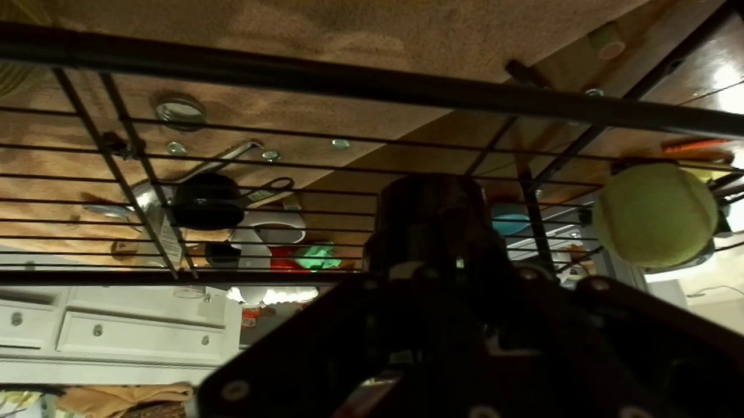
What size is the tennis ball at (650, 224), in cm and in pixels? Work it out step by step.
Real size ≈ 6.4 cm
Opposite edges: (630, 263), (681, 168)
Size in pixels = √((681 - 630)² + (263 - 168)²) = 108 px
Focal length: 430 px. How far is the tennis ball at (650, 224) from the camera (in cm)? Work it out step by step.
Distance from the camera = focal length · real size / size in pixels = 430 · 6.4 / 108 = 25.5 cm
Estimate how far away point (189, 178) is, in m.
0.50
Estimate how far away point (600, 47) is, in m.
0.35
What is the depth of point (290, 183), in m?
0.48
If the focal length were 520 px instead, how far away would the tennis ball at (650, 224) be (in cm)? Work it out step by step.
Distance from the camera = focal length · real size / size in pixels = 520 · 6.4 / 108 = 30.8 cm
